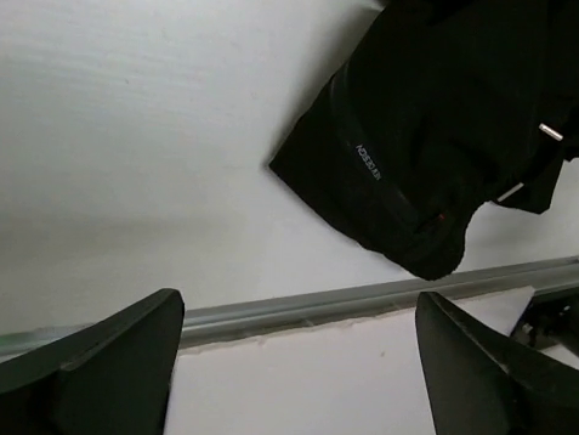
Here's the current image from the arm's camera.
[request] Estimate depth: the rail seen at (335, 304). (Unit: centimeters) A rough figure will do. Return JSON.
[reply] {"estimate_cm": 36}
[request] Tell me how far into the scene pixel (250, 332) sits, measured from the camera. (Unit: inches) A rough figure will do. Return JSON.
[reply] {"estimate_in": 13}
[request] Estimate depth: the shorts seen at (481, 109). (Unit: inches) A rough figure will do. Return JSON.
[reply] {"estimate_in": 10}
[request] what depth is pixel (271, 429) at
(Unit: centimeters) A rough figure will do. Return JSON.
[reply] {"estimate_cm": 39}
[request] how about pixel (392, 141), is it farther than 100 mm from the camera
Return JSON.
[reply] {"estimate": true}
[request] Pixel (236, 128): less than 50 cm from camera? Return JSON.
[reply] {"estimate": true}
